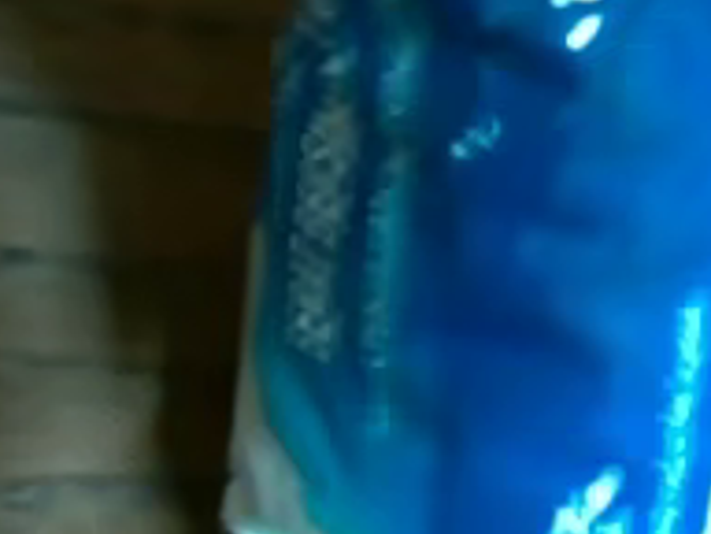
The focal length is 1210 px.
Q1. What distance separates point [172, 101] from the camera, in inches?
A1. It's 3.3in away.

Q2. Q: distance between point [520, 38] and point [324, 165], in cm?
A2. Around 1.3cm, point to point.

